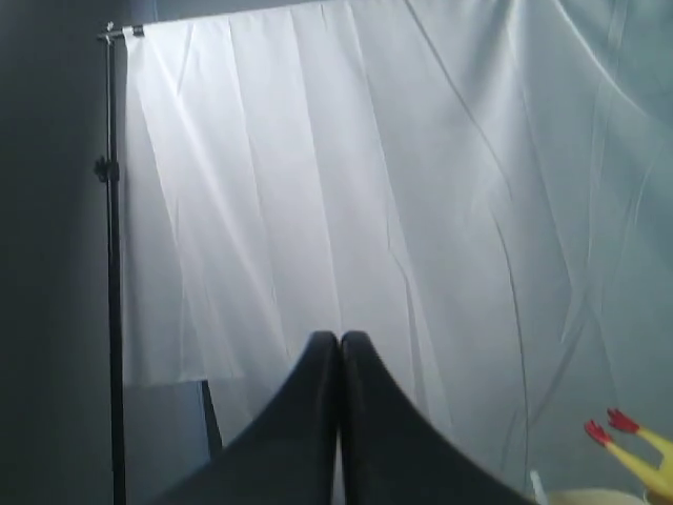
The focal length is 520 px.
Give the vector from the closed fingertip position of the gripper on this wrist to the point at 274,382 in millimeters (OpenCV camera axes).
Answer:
(-105, 231, 771)

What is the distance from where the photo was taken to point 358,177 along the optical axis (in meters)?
0.871

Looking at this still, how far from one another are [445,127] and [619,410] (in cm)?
51.6

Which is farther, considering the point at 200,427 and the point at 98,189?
the point at 200,427

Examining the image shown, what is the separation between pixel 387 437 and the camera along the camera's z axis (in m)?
0.074

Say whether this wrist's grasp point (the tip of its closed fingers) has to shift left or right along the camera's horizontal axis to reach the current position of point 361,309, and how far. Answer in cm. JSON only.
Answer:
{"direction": "right", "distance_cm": 4.2}

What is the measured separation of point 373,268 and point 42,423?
55.2 cm

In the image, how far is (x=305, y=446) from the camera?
2.81 inches

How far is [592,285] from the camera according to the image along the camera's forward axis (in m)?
0.821

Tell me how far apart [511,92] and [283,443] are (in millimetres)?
876

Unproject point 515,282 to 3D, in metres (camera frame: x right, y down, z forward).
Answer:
(0.290, 0.086, 0.836)

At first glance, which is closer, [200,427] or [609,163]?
[609,163]

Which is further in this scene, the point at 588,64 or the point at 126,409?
the point at 126,409

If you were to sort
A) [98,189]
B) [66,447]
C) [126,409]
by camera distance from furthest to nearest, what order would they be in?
[126,409] > [98,189] > [66,447]

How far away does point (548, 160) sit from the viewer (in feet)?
2.777

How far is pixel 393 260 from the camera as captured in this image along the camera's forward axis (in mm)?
859

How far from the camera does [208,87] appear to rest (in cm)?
92.3

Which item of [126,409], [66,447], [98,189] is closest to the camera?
[66,447]

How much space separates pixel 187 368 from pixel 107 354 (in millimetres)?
137

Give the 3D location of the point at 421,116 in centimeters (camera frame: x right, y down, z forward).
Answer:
(14.3, -18.8, 86.7)

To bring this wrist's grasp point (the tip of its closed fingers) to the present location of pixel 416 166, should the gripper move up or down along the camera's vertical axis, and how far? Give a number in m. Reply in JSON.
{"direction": "up", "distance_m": 0.135}

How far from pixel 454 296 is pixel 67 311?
2.023 ft

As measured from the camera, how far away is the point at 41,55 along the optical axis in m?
0.804

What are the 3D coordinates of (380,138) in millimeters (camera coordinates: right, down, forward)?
(75, -152, 870)

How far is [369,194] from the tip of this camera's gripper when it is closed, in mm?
756

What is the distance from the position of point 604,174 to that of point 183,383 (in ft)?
2.673

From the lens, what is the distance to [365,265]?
0.865 metres
